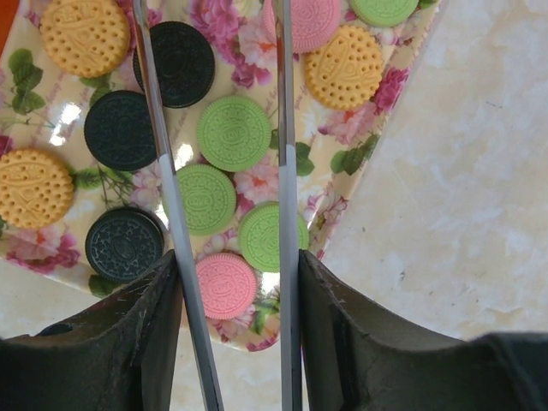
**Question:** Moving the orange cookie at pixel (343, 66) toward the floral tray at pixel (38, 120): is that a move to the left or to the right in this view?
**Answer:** left

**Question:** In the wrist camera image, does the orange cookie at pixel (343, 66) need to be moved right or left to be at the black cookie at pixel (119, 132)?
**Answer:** left

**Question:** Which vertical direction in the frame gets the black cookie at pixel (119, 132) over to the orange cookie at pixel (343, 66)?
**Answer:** up

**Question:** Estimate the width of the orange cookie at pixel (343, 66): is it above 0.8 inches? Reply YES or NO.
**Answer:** YES

